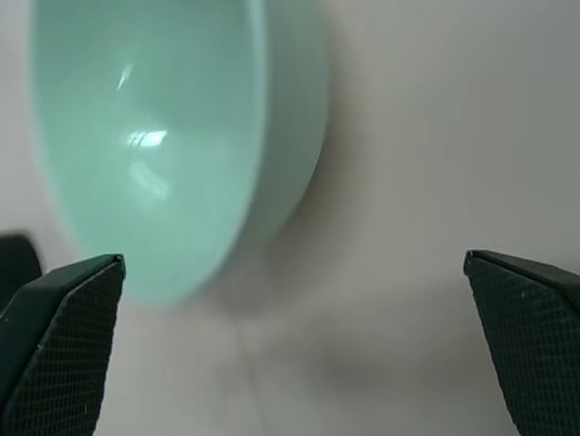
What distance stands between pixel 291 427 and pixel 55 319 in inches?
6.74

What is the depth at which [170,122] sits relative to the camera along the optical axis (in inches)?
8.66

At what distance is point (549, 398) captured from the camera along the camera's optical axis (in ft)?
0.26

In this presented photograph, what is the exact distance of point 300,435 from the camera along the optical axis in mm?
213

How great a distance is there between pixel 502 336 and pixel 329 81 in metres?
0.10

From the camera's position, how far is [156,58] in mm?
214

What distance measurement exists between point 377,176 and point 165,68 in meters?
0.11

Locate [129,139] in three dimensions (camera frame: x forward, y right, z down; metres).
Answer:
(0.222, -0.071, -0.035)

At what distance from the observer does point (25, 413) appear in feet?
0.19

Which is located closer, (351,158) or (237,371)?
(351,158)

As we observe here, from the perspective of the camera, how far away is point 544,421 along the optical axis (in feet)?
0.26

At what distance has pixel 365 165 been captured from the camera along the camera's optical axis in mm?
163

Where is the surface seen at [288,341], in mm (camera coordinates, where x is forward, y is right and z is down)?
(206, -1, 50)

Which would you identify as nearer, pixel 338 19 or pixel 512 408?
pixel 512 408

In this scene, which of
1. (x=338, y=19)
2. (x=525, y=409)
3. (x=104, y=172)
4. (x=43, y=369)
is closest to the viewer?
(x=43, y=369)

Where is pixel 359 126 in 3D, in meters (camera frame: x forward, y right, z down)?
(0.163, 0.022, -0.029)

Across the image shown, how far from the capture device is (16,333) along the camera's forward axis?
63 millimetres

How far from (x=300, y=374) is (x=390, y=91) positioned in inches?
4.56

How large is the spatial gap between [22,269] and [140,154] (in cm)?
22.5

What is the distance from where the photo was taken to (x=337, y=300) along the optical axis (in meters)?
0.18

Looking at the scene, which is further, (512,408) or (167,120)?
(167,120)

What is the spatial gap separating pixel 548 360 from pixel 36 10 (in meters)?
0.20

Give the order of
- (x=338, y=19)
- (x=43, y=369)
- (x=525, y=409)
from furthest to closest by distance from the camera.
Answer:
(x=338, y=19), (x=525, y=409), (x=43, y=369)
